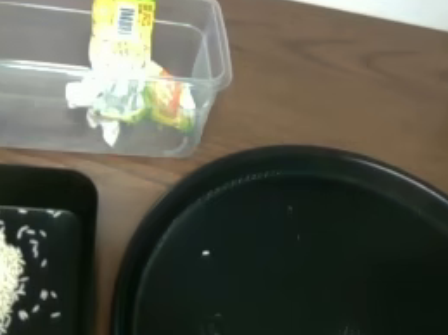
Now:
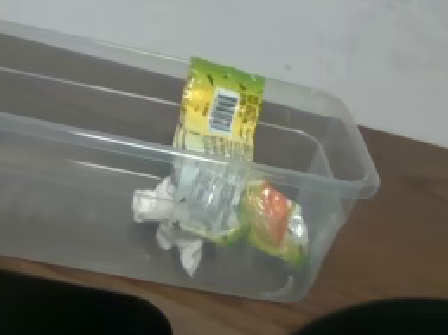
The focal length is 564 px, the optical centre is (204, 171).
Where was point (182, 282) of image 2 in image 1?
[107, 150]
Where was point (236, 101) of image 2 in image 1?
[134, 10]
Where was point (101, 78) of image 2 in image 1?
out of view
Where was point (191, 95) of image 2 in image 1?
[98, 11]
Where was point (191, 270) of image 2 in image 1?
[111, 142]
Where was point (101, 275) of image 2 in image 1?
[49, 151]
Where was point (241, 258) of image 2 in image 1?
[147, 130]
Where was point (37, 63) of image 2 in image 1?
out of view
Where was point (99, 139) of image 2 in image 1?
[32, 67]
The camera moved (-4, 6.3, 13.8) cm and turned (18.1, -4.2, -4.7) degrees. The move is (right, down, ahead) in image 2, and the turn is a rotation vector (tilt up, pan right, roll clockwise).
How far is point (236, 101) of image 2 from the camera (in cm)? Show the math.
In image 1: (134, 10)
Lens distortion: small
Without the rotation = (134, 10) rotated by (-18.1, 4.2, 4.7) degrees = (184, 189)
Shift in y = 189 - 101 = 88 px
Pixels from centre = 189 - 171 = 18 px
Depth = (focal length * move down - pixels from centre * move ahead) / shift = (564 * 6.3 - 18 * 13.8) / 88 = (3553.2 - 248.4) / 88 = 3304.8 / 88 = 37.6 cm
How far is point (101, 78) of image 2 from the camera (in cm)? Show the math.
In image 1: out of view, so can't triangulate
Estimated depth ≈ 39.7 cm
